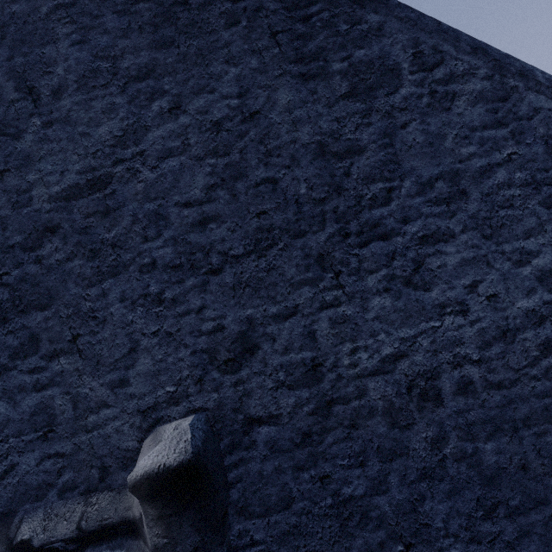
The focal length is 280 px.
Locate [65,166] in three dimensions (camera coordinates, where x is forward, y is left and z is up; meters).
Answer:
(2.04, 1.55, 0.81)

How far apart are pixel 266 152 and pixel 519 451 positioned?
2745mm

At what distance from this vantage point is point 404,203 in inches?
79.1

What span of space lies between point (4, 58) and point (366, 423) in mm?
3819

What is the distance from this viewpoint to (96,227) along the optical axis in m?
2.01

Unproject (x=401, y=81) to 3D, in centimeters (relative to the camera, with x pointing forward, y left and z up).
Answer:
(209, -95, 147)

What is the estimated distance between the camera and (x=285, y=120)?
2.06 metres

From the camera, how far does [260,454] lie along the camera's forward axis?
1893 mm

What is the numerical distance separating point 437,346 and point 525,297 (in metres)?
0.72

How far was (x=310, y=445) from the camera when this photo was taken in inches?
74.6

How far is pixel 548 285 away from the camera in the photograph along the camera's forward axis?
1959 mm

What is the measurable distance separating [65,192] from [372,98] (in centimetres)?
238

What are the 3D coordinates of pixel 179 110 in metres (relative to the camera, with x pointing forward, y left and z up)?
(2.07, 0.72, 1.24)

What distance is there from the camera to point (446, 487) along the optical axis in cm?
187

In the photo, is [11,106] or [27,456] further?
[11,106]

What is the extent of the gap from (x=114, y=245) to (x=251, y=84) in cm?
157

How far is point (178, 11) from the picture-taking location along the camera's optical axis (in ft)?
7.02

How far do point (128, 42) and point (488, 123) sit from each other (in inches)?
110

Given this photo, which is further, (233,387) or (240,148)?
(240,148)

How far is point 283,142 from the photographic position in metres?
2.05

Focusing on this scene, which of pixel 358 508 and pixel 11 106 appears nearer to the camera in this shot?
pixel 358 508
